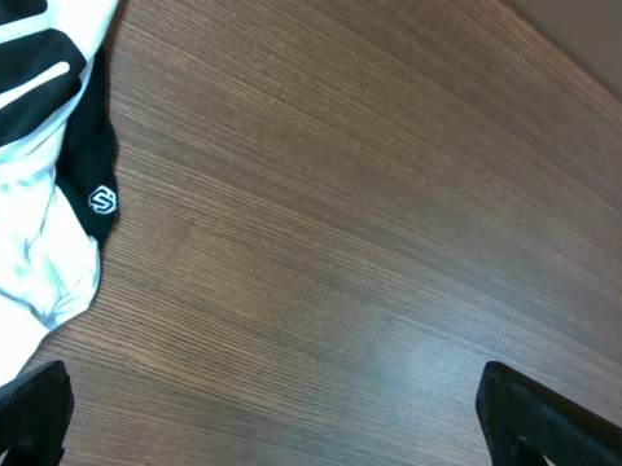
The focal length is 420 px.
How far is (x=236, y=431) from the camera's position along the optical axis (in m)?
0.284

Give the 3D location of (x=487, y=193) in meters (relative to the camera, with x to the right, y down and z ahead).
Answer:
(0.147, -0.033, 0.364)

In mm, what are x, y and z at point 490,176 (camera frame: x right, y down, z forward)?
(150, -47, 364)

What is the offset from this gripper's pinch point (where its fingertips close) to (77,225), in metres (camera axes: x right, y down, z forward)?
(-0.125, -0.038, 0.135)

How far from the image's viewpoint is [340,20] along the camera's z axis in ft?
1.006

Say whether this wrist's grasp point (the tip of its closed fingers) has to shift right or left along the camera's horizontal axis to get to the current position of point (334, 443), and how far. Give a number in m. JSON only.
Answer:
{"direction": "right", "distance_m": 0.026}

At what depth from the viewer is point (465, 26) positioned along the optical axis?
0.350 metres

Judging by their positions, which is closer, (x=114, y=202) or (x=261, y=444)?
(x=114, y=202)

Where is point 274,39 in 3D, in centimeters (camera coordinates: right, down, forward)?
(-2.6, -13.3, 28.7)

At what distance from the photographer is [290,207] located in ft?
0.970

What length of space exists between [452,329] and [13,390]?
0.333 m

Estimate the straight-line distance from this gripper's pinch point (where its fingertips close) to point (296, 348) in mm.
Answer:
211

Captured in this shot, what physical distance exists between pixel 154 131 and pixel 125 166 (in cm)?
2.9

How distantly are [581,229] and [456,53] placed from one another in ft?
0.670

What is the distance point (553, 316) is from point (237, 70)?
348mm

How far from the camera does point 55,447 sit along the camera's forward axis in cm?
8.4

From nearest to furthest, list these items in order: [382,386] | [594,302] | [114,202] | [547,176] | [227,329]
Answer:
[114,202] → [227,329] → [382,386] → [547,176] → [594,302]

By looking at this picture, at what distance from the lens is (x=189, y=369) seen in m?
0.270

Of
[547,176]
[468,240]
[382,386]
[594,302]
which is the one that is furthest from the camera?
[594,302]

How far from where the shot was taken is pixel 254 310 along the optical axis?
0.287 metres

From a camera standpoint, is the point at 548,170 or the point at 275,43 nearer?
the point at 275,43

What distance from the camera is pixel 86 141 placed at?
0.234 m

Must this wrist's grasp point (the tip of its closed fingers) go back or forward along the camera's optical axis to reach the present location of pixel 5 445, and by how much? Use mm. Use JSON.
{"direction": "back", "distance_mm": 25}

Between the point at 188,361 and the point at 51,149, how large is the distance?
15.3 centimetres

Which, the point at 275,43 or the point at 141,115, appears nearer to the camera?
the point at 141,115

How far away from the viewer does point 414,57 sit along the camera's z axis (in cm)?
33.2

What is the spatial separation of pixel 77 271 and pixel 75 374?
6.5 cm
